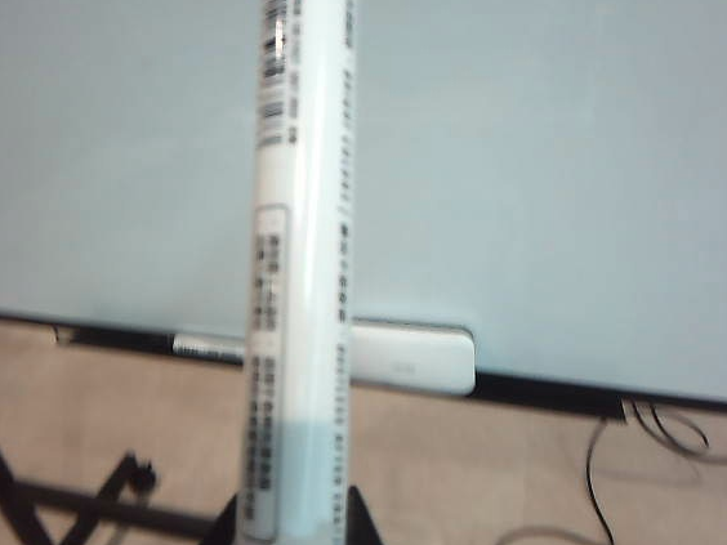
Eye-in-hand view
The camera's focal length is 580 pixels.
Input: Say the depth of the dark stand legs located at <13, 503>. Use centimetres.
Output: roughly 98.1 cm
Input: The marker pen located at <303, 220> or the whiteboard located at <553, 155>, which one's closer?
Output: the marker pen
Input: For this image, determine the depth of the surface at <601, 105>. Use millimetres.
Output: roughly 405 mm
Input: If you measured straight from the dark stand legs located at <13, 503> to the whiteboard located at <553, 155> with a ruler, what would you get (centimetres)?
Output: roughly 102.6 cm
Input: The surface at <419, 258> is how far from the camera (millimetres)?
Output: roughly 511 mm
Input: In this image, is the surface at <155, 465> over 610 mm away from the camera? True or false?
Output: true
